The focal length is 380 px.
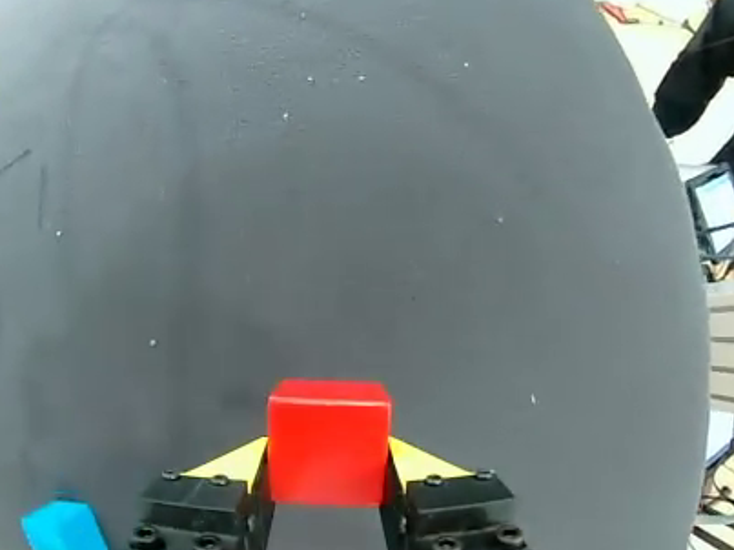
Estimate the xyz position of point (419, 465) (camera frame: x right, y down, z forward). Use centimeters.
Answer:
(1.4, 4.7, 8.8)

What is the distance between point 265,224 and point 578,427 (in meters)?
0.161

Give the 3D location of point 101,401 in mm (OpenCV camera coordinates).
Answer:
(-121, 57, 138)

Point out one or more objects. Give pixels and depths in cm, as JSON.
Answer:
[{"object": "red cube", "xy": [330, 436], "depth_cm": 9.1}]

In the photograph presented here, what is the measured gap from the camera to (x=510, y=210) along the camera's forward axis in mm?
153

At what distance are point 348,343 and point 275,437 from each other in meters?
0.058

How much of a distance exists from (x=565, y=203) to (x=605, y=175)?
0.105 ft

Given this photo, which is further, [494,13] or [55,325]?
[494,13]

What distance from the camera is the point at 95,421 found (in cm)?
13.7

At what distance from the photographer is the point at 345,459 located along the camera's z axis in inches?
3.57

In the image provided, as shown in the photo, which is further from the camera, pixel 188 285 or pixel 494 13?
pixel 494 13

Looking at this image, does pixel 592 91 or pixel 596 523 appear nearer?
pixel 596 523

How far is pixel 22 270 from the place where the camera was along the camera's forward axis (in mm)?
144

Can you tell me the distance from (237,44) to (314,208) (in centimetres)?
10.1

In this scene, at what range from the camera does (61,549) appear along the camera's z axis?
0.312 feet

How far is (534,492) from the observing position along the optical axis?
0.138 m

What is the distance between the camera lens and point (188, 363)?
14.2cm

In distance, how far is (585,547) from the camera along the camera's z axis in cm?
13.4
